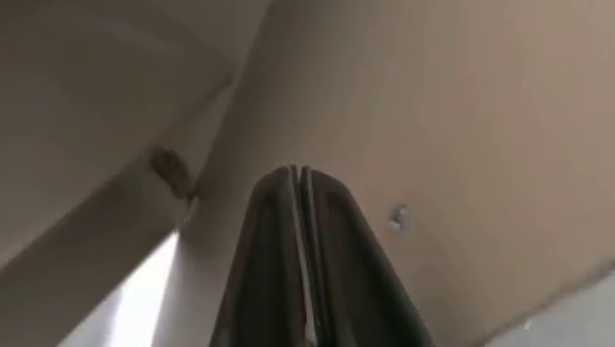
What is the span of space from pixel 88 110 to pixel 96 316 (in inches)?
15.73

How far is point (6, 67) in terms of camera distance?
0.394m

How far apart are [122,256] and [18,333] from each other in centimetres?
13.7

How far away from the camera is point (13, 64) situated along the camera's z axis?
0.398 m

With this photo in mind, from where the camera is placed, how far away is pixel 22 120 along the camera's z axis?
0.373m

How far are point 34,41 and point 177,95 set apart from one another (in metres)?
0.112

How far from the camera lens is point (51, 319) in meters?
0.540

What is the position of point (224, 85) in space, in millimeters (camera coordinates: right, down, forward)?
(-71, -73, 485)

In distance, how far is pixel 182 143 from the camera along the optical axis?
0.576m

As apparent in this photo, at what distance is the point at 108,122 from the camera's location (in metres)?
0.404

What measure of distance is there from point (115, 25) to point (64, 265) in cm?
26.3

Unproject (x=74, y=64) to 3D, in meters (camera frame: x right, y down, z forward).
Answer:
(-0.174, -0.082, 0.422)

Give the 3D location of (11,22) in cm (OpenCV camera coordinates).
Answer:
(-22.3, -11.4, 42.2)

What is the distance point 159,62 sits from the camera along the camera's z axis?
46.0 centimetres

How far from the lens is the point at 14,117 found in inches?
14.65

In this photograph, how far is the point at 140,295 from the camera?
0.751 m
